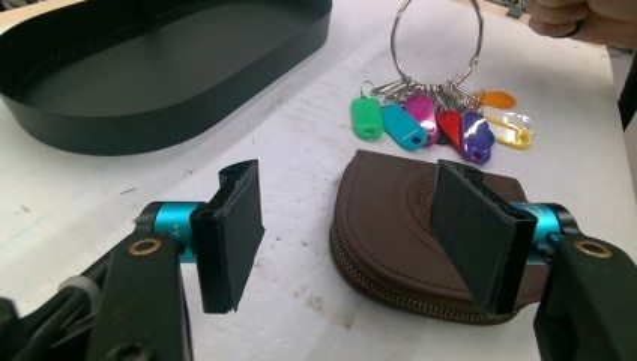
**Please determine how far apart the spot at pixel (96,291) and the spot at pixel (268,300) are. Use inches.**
3.8in

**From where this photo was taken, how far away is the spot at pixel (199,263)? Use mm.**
76mm

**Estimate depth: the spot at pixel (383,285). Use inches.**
5.6in

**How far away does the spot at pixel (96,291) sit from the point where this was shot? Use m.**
0.064m

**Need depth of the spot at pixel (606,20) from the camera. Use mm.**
280mm

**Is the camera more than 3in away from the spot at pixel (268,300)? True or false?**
True

